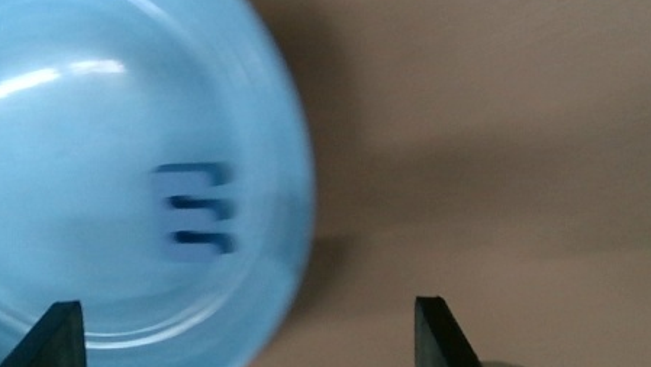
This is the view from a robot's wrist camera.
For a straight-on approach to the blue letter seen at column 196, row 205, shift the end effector two centimetres left and two centimetres up.
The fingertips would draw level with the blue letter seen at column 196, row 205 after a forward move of four centimetres.
